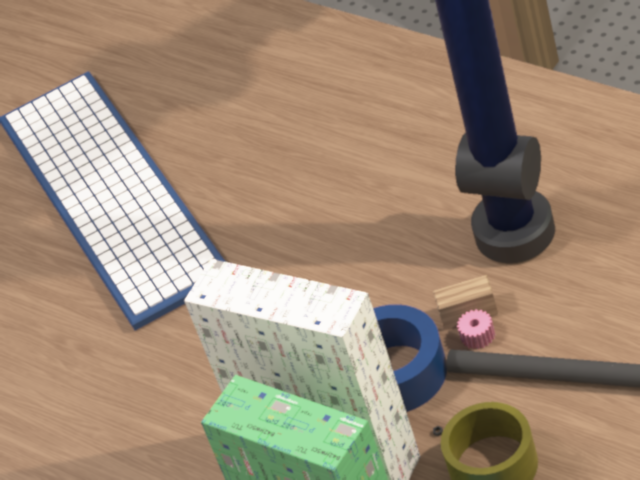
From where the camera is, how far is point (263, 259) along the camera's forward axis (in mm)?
2646

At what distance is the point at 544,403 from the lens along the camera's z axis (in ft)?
7.910

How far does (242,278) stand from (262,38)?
0.709 metres

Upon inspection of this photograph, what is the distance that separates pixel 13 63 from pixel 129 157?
0.951 ft

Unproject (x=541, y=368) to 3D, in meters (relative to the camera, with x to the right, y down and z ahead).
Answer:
(0.232, 0.135, 2.414)

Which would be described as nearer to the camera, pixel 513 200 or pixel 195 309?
pixel 195 309

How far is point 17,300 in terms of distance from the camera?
2692 mm

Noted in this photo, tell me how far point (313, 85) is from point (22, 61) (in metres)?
0.412

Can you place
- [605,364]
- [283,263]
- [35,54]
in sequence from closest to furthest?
[605,364] < [283,263] < [35,54]

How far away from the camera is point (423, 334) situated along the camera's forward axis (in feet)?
8.036

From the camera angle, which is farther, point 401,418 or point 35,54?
point 35,54

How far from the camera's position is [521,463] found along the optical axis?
2.316m

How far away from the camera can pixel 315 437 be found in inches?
85.41

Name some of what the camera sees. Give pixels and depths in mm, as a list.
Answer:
- keyboard (112,198): 2751 mm

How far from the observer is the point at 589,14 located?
4.211 metres

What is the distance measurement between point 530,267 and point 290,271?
0.278m

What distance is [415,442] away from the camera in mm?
2381

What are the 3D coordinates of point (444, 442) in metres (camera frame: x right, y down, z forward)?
(0.127, 0.206, 2.345)
